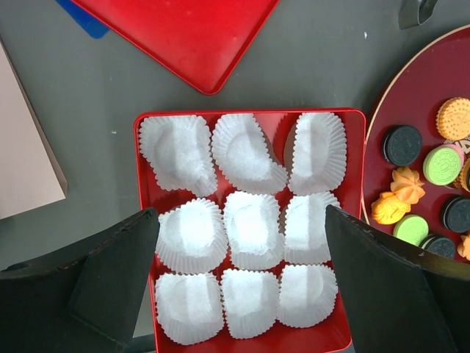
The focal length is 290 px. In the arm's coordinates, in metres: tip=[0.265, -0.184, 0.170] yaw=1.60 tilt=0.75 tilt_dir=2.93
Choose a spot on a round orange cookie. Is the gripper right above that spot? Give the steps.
Round orange cookie: at (452, 123)
Where the gripper would land: (213, 177)
Error right in the picture ≈ 0.276 m
Error up in the picture ≈ 0.052 m
Picture right, in the arm's axes = (cos(yaw), sin(yaw)) = (cos(1.60), sin(1.60)) = (-0.029, 1.000)
Picture up, in the arm's axes = (-sin(yaw), cos(yaw)) = (-1.000, -0.029)
Move = error right × picture right + error up × picture up = 0.276 × (-0.029, 1.000) + 0.052 × (-1.000, -0.029) = (-0.060, 0.274) m
Goal = tip + move = (0.265, -0.184) + (-0.060, 0.274) = (0.205, 0.090) m
Length of the move = √((-0.060)² + 0.274²) = 0.280 m
Lined up (within 0.02 m)? 0.280 ≥ 0.02, so no
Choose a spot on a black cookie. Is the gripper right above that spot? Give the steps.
Black cookie: at (402, 145)
Where the gripper would land: (213, 177)
Error right in the picture ≈ 0.211 m
Error up in the picture ≈ 0.028 m
Picture right, in the arm's axes = (cos(yaw), sin(yaw)) = (cos(1.60), sin(1.60)) = (-0.029, 1.000)
Picture up, in the arm's axes = (-sin(yaw), cos(yaw)) = (-1.000, -0.029)
Move = error right × picture right + error up × picture up = 0.211 × (-0.029, 1.000) + 0.028 × (-1.000, -0.029) = (-0.034, 0.210) m
Goal = tip + move = (0.265, -0.184) + (-0.034, 0.210) = (0.231, 0.026) m
Length of the move = √((-0.034)² + 0.210²) = 0.213 m
Lined up (within 0.02 m)? 0.213 ≥ 0.02, so no
